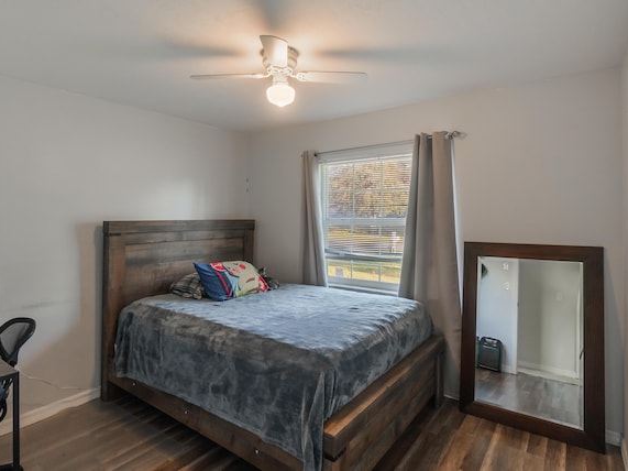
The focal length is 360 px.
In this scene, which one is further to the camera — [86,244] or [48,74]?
[86,244]

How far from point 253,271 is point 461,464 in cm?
213

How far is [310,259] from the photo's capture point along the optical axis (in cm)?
360

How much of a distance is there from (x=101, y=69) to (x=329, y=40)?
1495 mm

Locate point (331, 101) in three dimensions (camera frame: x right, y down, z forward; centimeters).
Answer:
(14, -109, 294)

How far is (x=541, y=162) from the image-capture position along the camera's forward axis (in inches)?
98.0

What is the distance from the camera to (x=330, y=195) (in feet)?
11.9

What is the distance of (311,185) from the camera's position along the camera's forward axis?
140 inches

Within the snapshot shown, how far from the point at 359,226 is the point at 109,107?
2.36 metres

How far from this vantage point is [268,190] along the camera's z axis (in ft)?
13.1

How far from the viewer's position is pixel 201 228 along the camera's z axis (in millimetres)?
3509

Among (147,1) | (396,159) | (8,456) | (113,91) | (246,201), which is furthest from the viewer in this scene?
(246,201)

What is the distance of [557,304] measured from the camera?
2.44m

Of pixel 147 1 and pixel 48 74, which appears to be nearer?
pixel 147 1

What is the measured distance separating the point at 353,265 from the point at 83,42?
2629 millimetres

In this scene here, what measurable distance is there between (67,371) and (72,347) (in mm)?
178

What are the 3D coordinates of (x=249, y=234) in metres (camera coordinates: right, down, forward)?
(-0.72, -0.01, 3.99)

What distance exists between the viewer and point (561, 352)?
243cm

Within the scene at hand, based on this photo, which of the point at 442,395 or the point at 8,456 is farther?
the point at 442,395

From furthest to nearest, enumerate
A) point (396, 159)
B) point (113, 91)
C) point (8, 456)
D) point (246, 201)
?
point (246, 201) > point (396, 159) > point (113, 91) > point (8, 456)

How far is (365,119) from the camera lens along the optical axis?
10.8 ft

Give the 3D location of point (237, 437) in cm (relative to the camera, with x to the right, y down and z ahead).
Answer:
(-42, 111, 198)

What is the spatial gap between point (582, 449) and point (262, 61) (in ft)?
10.2
